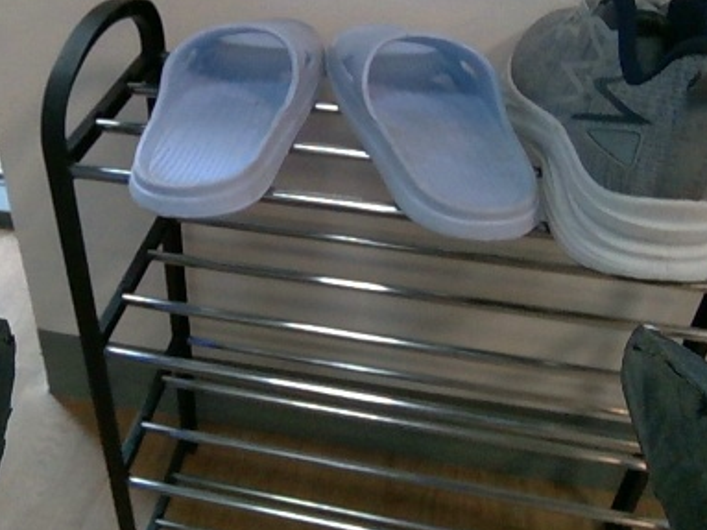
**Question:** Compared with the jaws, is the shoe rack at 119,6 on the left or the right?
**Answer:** Left

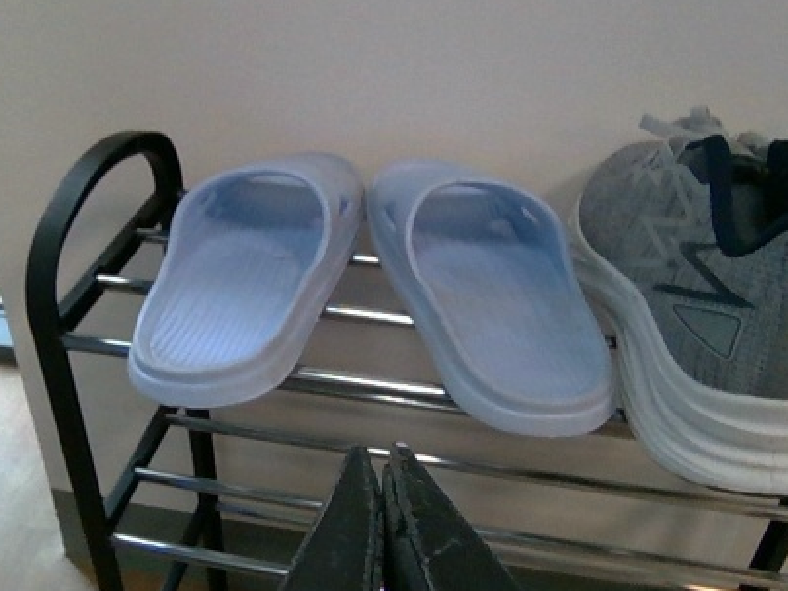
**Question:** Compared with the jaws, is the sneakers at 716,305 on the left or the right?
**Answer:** Right

